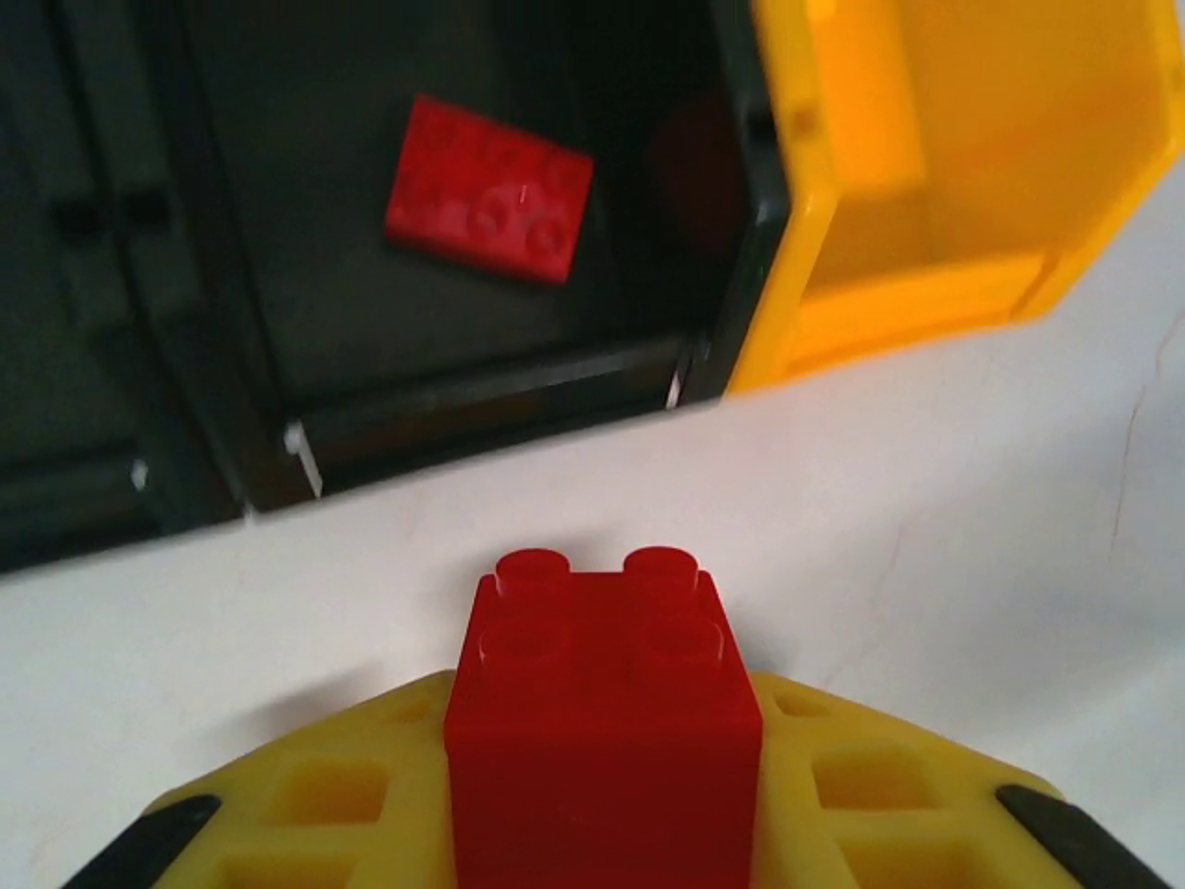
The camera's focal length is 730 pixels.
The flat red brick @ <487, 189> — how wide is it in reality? 4.8 cm
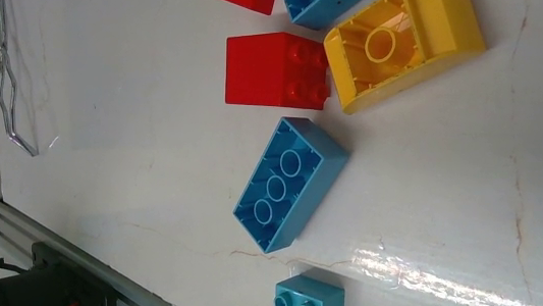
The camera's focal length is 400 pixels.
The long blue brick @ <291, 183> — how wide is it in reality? 3.7 cm
